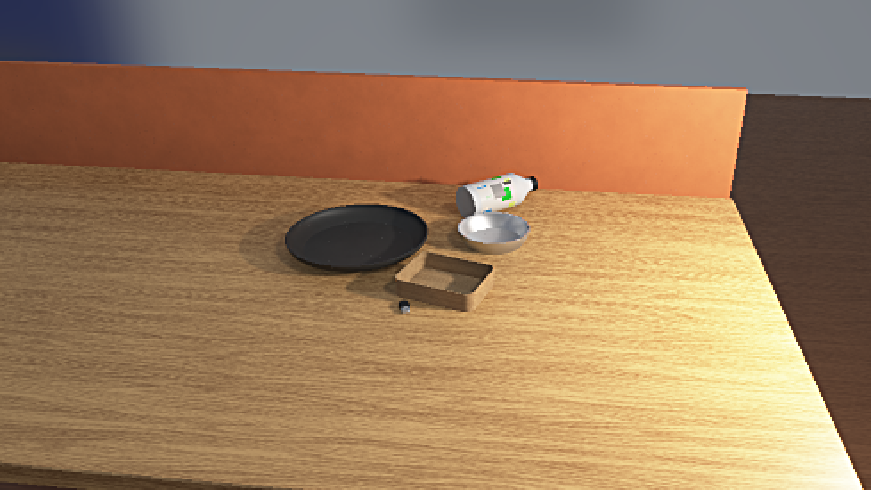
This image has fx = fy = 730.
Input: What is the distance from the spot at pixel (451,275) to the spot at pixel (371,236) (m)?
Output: 0.212
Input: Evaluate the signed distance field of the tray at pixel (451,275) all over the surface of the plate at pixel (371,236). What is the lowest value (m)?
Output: 0.021
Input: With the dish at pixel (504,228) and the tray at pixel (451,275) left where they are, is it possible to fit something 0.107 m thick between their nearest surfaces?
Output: no
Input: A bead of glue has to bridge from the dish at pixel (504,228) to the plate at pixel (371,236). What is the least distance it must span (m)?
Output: 0.053
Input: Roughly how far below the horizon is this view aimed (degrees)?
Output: 27
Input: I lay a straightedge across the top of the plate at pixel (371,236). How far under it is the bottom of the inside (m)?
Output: 0.025
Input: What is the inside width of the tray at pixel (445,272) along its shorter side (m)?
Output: 0.100
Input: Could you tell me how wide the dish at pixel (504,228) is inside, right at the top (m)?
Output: 0.127
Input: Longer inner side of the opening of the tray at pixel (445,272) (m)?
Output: 0.133
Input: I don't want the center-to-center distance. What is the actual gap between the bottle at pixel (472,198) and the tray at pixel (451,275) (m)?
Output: 0.189
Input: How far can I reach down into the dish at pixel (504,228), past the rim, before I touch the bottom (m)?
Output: 0.027
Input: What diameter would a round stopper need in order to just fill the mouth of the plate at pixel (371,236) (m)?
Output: 0.246
